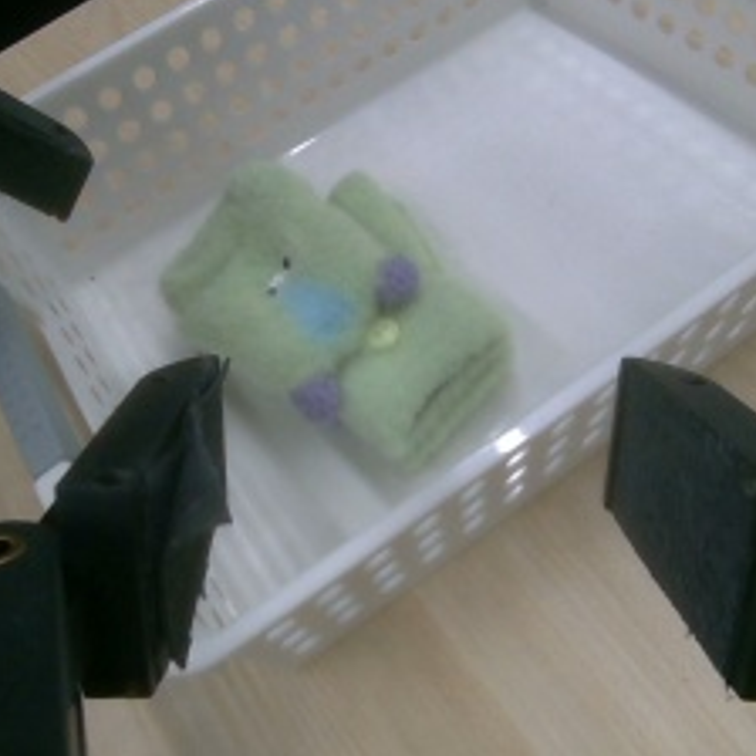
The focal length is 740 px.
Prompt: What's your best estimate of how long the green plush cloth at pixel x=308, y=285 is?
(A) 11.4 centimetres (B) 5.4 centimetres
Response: (A)

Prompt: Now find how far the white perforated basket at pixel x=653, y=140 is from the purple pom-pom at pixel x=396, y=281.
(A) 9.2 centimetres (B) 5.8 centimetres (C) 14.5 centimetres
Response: (C)

